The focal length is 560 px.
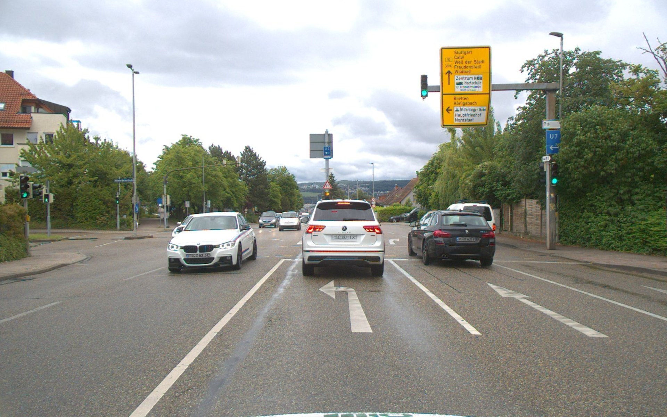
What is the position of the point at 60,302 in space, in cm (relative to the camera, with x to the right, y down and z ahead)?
(-480, 160, 967)

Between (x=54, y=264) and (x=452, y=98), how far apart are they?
49.8 ft

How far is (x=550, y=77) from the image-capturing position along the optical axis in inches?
971

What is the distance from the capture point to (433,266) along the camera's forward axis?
48.3 feet

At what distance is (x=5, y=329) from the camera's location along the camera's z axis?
24.6ft

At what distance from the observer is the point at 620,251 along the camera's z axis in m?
19.1

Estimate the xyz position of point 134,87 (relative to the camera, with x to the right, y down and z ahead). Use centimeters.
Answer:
(-1309, -716, 3594)

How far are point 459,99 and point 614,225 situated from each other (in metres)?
7.19

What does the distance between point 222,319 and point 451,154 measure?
40.7 m

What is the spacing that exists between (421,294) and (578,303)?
8.38 feet

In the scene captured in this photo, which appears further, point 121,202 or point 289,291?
point 121,202

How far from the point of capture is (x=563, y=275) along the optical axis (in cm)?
1315

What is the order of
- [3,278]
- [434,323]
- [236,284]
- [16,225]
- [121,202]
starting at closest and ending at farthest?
[434,323] < [236,284] < [3,278] < [16,225] < [121,202]

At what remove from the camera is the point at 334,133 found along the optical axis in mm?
48318

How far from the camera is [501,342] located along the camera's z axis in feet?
20.9

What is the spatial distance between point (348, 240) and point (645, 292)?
5673mm

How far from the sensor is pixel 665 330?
717cm

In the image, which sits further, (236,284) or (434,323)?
(236,284)

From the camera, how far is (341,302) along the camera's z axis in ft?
29.0

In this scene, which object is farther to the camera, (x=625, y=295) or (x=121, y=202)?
(x=121, y=202)

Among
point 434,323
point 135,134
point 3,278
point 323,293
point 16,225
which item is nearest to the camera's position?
point 434,323

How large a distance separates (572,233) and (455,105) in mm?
7054

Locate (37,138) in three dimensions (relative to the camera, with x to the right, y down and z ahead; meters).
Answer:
(-28.28, -5.93, 52.63)
